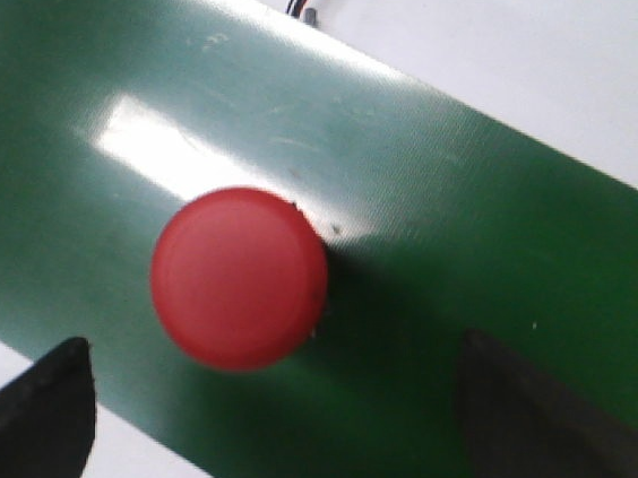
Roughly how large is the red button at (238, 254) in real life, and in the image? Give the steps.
Actual size ~ 3.8 cm
Endpoints: (238, 188), (238, 370)
Apparent size = 370 - 188 = 182 px
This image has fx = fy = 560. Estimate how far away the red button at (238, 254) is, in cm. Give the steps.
Depth = focal length * actual size / apparent size = 560 * 3.8 / 182 = 11.7 cm
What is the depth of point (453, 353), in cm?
18.2
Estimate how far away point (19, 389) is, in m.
0.091
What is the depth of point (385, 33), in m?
0.266
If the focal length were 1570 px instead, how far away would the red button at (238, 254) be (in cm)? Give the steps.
Depth = focal length * actual size / apparent size = 1570 * 3.8 / 182 = 32.8 cm
